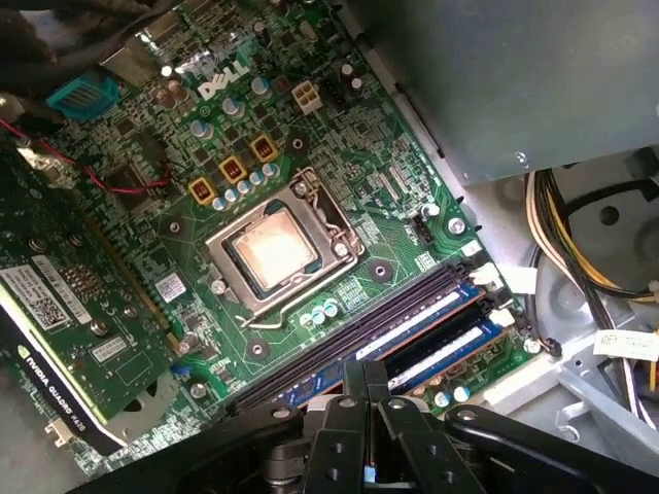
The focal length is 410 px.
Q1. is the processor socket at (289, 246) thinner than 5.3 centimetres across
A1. No

